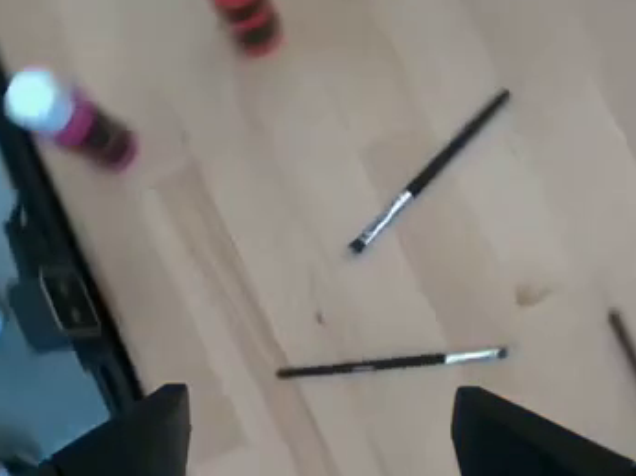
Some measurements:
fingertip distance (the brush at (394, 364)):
0.266 m
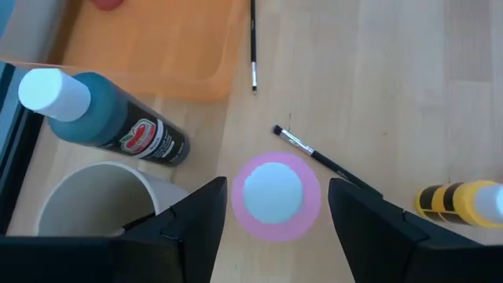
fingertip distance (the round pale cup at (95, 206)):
0.159 m
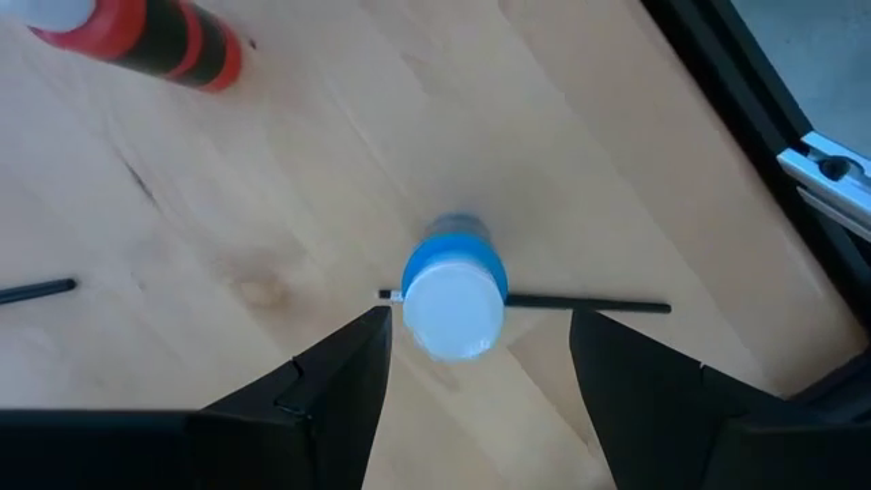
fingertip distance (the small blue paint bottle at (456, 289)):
0.012 m
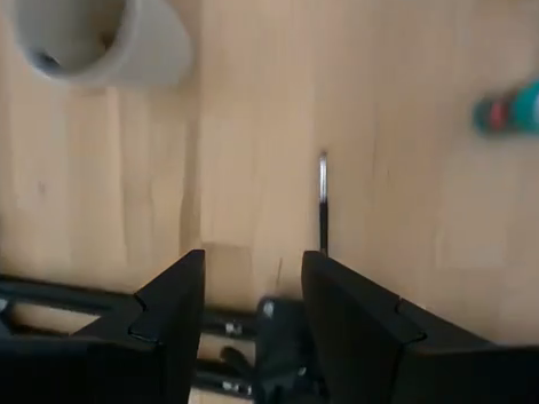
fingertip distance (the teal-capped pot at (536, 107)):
0.178 m
